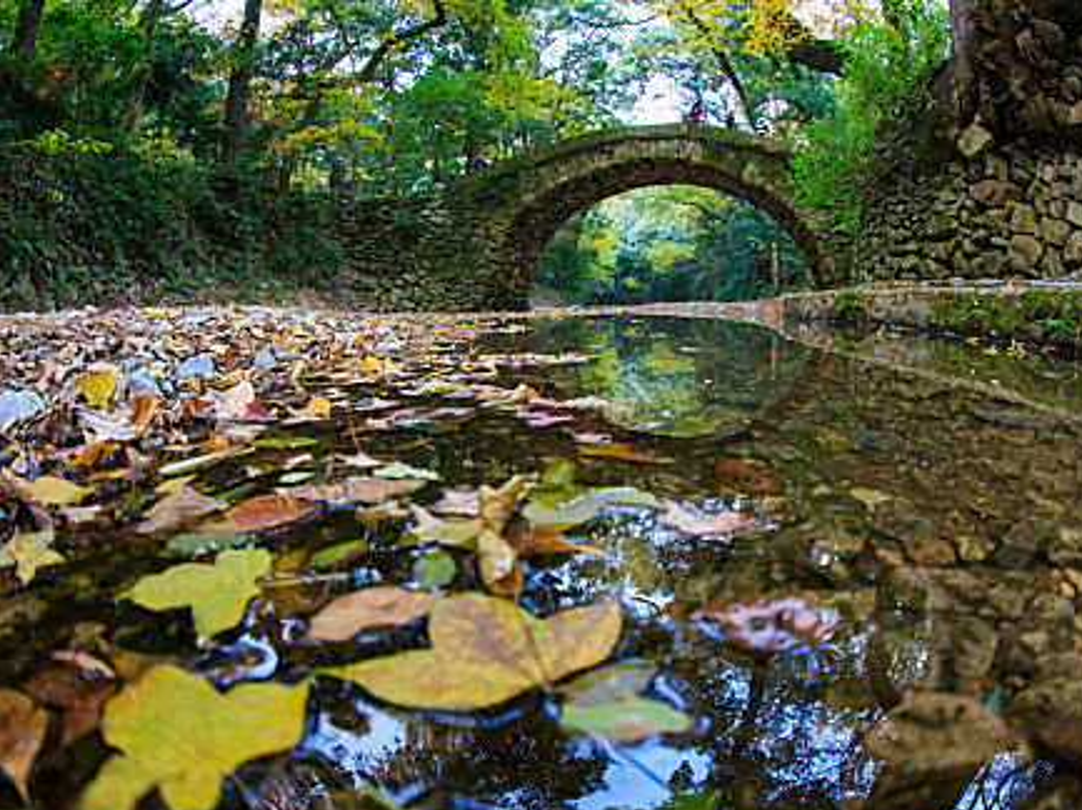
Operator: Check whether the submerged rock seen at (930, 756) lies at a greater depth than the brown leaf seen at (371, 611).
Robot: no
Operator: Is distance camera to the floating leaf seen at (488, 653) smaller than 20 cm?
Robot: no
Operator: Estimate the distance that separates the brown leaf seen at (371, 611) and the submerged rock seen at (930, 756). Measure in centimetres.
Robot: 30.4 cm
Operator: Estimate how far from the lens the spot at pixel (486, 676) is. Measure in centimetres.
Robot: 40.3 cm
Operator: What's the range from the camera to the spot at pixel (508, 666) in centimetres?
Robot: 41.0 cm
